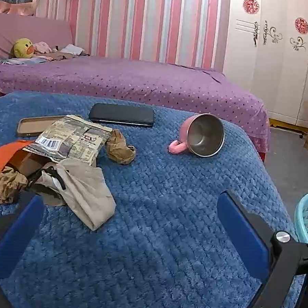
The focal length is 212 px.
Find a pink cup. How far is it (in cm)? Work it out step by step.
Position in the image: (200, 134)
Edge pixels: (194, 155), (200, 113)
Size in pixels = sqrt((200 - 194)^2 + (155 - 113)^2) = 42 px
Real size: about 7.5 cm
Depth = focal length * real size / size in pixels = 212 * 7.5 / 42 = 37.9 cm
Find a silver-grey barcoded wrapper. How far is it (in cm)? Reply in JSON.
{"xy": [73, 141], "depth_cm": 29.7}
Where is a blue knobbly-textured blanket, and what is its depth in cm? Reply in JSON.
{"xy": [146, 248], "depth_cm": 19.3}
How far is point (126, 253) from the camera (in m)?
0.186
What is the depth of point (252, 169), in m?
0.330
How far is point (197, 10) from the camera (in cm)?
249.7
